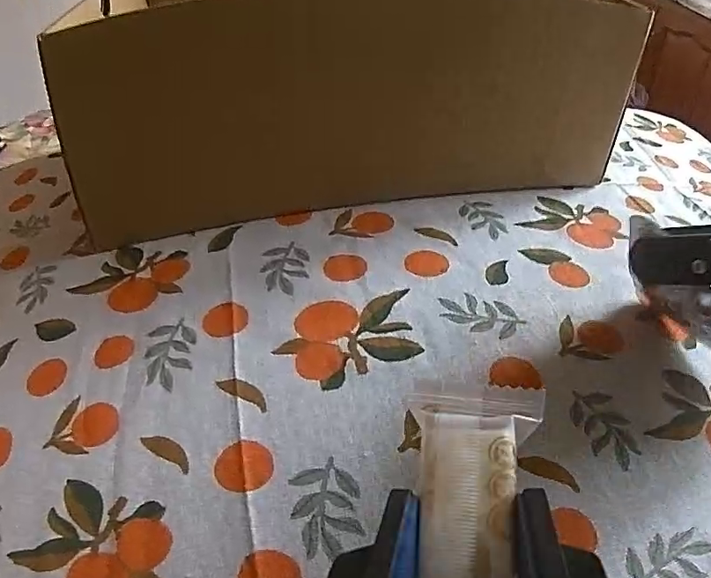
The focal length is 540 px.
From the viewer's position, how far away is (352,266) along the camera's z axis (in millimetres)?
254

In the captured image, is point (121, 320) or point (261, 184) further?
point (261, 184)

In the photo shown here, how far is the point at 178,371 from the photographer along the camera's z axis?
20.8cm

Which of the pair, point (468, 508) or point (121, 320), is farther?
point (121, 320)

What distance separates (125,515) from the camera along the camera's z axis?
0.527 feet

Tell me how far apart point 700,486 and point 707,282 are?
0.077m

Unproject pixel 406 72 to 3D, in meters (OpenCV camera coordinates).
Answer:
(0.020, -0.103, 0.242)

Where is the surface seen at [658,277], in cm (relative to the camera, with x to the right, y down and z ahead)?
(11.3, -0.7, 18.1)

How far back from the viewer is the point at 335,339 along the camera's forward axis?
218mm

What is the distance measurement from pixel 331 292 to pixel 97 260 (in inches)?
5.18

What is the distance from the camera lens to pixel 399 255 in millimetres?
259

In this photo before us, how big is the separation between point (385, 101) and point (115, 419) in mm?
183

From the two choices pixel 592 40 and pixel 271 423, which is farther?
pixel 592 40

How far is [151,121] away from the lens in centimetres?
23.0

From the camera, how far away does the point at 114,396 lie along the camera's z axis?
19.9cm

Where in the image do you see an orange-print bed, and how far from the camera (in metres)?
(142, 402), 0.197 metres

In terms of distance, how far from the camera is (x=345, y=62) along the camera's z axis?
0.764ft

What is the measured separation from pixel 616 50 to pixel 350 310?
0.196 metres

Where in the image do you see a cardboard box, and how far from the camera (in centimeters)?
(344, 93), 24.4 centimeters
